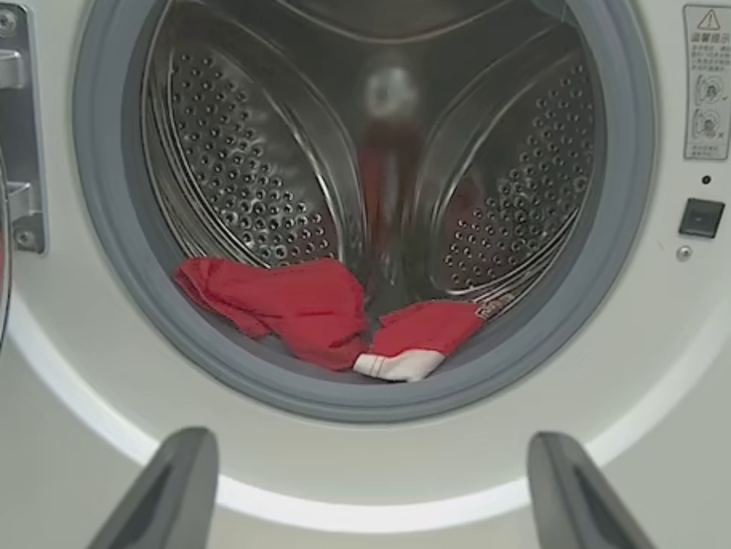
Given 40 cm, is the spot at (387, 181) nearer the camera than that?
No.
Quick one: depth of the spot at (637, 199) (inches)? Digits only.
17.2
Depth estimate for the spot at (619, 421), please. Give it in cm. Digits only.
47.9
